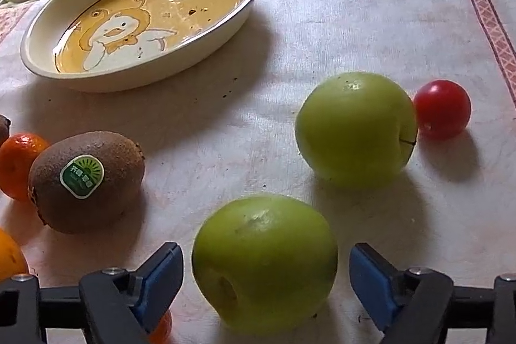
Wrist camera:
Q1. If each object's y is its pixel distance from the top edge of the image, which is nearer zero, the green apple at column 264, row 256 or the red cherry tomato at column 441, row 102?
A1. the red cherry tomato

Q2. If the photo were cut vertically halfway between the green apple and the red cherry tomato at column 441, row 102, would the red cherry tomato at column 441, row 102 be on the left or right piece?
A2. right

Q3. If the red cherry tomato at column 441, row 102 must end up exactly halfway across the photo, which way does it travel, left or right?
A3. left

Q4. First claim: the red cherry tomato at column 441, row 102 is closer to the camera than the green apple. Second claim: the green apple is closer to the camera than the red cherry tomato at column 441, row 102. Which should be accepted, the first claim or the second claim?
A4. the second claim

